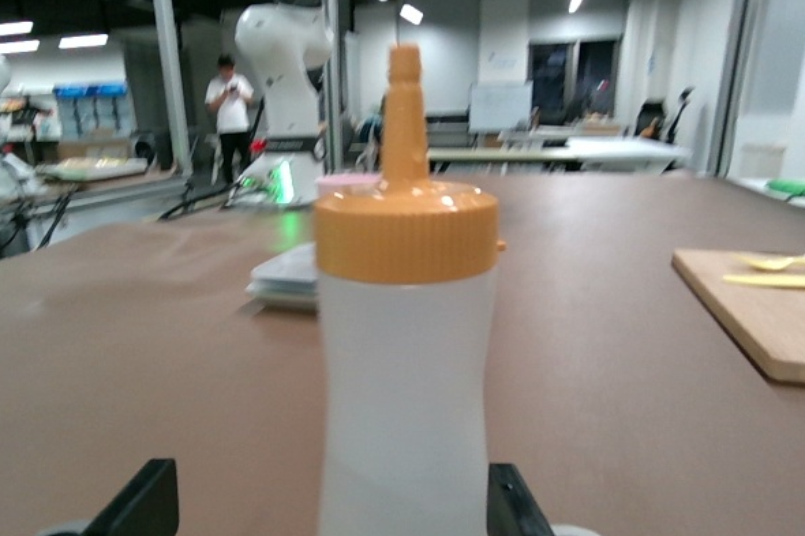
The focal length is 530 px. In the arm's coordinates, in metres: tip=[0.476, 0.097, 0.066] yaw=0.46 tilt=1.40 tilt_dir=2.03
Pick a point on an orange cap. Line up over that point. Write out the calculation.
Orange cap: pixel (410, 229)
Where the gripper would land: (336, 472)
Error right in the image ~ 0.022 m
Error up in the image ~ -0.018 m (measured in the arm's xy plane; from this camera angle, the point appears above the landing spot)
Image right, in the arm's axes = (cos(yaw), sin(yaw)) = (cos(0.46), sin(0.46)) = (0.896, 0.444)
Image up, in the arm's axes = (-sin(yaw), cos(yaw)) = (-0.444, 0.896)
Move = error right * image right + error up * image up = 0.022 * (0.896, 0.444) + (-0.018) * (-0.444, 0.896) = (0.028, -0.006) m
Target = tip + move = (0.476, 0.097) + (0.028, -0.006) = (0.504, 0.091) m
Length of the move = sqrt(0.028**2 + (-0.006)**2) = 0.029 m
Lined up to begin with (within 0.02 m)? 0.029 >= 0.02, so no
